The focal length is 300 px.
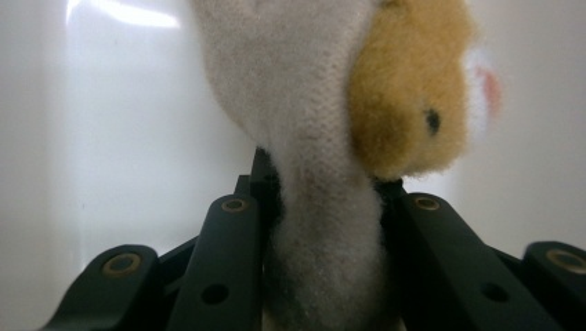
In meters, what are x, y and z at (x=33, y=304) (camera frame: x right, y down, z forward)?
(-0.109, 0.059, 0.126)

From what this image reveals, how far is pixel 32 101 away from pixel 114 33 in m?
0.041

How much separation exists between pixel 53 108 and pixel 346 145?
0.121 m

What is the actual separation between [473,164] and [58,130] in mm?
203

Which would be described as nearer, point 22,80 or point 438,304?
point 438,304

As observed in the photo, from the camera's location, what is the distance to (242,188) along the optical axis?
91 mm

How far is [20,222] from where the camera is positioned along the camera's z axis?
4.75 inches

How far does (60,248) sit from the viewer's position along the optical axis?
0.127 metres

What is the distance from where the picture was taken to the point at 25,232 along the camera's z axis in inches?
4.79

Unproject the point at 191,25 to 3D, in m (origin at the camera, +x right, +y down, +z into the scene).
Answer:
(-0.044, -0.062, 0.132)

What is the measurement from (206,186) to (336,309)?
0.087m

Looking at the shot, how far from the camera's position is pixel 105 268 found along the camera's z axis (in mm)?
58

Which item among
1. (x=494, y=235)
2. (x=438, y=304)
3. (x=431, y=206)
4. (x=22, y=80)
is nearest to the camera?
(x=438, y=304)

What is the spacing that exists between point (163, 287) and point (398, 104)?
64 millimetres

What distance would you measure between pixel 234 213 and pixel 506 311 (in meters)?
0.057

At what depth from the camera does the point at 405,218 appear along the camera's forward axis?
73 millimetres

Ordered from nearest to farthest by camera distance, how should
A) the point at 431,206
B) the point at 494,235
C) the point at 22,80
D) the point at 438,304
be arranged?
the point at 438,304 < the point at 431,206 < the point at 22,80 < the point at 494,235

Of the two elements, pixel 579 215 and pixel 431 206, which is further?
pixel 579 215

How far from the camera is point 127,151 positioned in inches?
5.09

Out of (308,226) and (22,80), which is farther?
(22,80)

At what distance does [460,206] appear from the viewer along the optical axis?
166 mm

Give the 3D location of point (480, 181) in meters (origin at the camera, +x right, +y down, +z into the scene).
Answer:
(0.107, 0.009, 0.168)

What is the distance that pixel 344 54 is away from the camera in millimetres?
66
